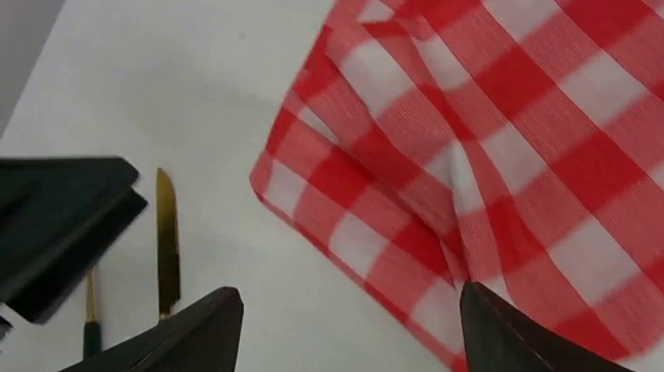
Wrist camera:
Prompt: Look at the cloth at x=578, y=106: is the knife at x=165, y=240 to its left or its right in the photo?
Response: left

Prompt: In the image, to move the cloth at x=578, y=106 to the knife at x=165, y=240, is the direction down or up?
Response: down

